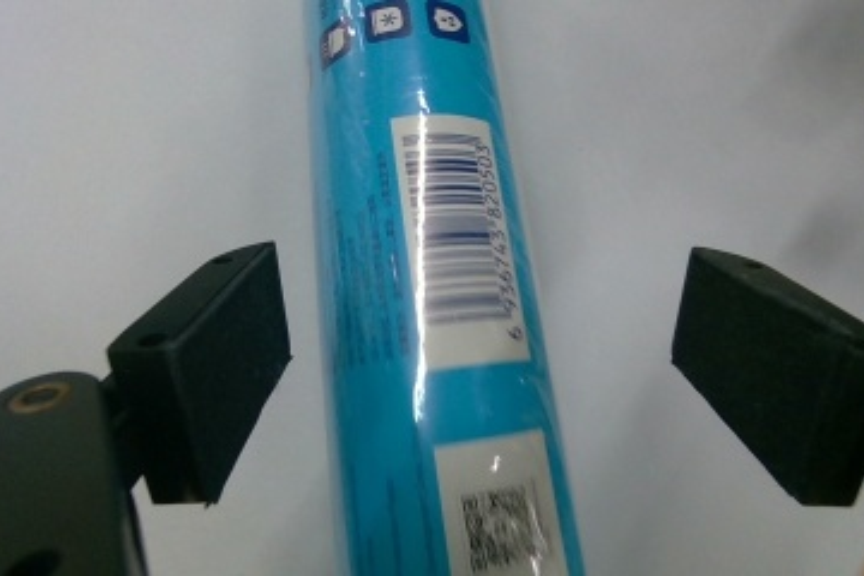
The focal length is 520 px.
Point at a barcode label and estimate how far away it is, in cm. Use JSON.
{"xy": [469, 306], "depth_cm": 11.4}
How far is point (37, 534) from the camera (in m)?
0.049
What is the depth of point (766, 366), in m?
0.082
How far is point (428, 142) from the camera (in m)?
0.124
